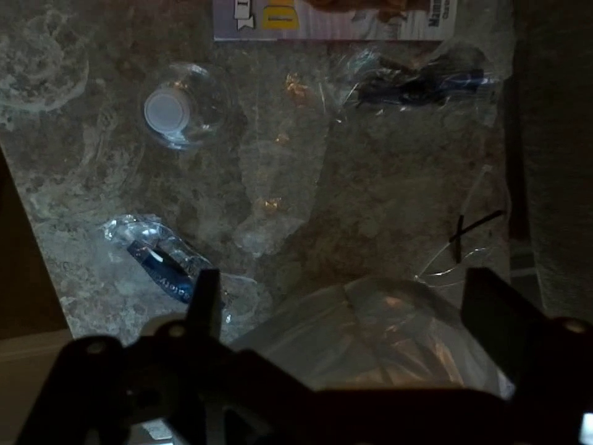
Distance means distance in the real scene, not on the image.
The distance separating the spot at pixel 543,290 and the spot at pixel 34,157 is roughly 58.0 cm.
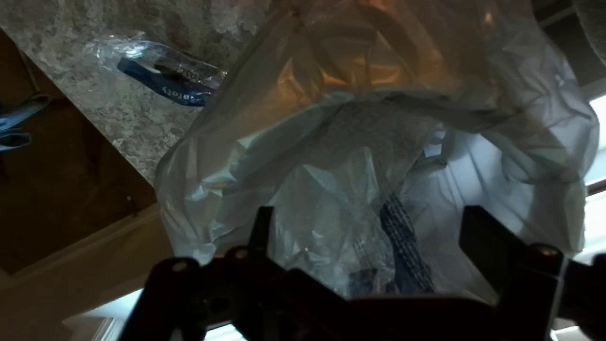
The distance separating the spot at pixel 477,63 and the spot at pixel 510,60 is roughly 1.9 cm.
